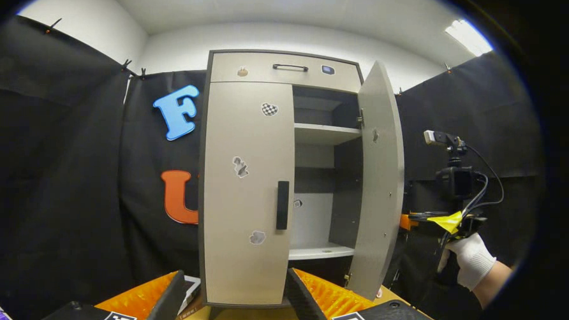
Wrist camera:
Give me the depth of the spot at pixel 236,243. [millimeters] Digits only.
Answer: 522
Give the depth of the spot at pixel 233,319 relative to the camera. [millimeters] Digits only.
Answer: 536
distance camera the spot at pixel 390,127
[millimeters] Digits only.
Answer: 455
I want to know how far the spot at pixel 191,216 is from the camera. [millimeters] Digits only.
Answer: 903
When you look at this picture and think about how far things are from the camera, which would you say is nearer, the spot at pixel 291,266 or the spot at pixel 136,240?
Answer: spot at pixel 291,266
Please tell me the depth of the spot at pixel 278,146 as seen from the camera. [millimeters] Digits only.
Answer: 581
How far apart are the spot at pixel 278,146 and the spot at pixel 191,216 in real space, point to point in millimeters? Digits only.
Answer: 658
